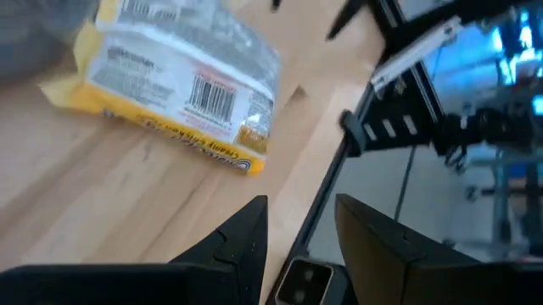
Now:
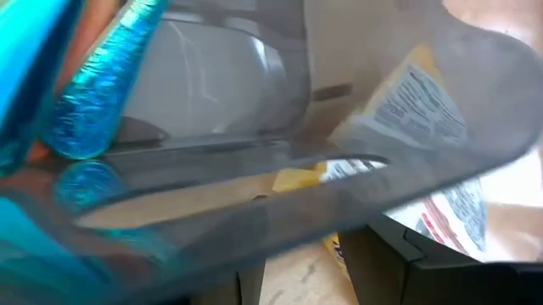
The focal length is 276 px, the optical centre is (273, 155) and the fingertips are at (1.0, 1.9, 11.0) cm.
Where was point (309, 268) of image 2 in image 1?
[145, 149]
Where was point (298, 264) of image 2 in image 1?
[133, 150]
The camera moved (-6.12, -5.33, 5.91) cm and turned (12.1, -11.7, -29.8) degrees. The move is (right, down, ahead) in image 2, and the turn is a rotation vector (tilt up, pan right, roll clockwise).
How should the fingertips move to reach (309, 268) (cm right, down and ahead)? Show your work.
Same point in image 1: (145, 149)
Lens distortion: small
Without the rotation = (145, 149) rotated by (-12.1, 11.7, 29.8) degrees = (211, 159)
Parallax in y = 159 - 268 = -109 px
Pixels from centre = 159 - 155 = 4 px
Depth = (focal length · move down - pixels from centre · move ahead) / parallax = (276 · (-5.33) - 4 · 5.91) / (-109) = (-1471.08 - 23.64) / (-109) = -1494.72 / (-109) = 13.7 cm
Right of the camera = (x - centre x) · depth / focal length = (309 - 273) · 13.7 / 276 = 1.8 cm
Down from the camera = (y - centre y) · depth / focal length = (268 - 155) · 13.7 / 276 = 5.6 cm
Offset = (right, down, depth) - fingertips = (1.8, 5.6, 13.7) - (1.0, 1.9, 11.0) = (0.8, 3.7, 2.7) cm
Between the fingers? no
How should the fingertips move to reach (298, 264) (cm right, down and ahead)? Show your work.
Same point in image 1: (133, 150)
Lens distortion: small
Without the rotation = (133, 150) rotated by (-12.1, 11.7, 29.8) degrees = (201, 154)
Parallax in y = 154 - 264 = -110 px
Pixels from centre = 154 - 155 = -1 px
Depth = (focal length · move down - pixels from centre · move ahead) / parallax = (276 · (-5.33) - (-1) · 5.91) / (-110) = (-1471.08 - (-5.91)) / (-110) = -1465.17 / (-110) = 13.3 cm
Right of the camera = (x - centre x) · depth / focal length = (298 - 273) · 13.3 / 276 = 1.2 cm
Down from the camera = (y - centre y) · depth / focal length = (264 - 155) · 13.3 / 276 = 5.3 cm
Offset = (right, down, depth) - fingertips = (1.2, 5.3, 13.3) - (1.0, 1.9, 11.0) = (0.2, 3.4, 2.3) cm
Between the fingers? no
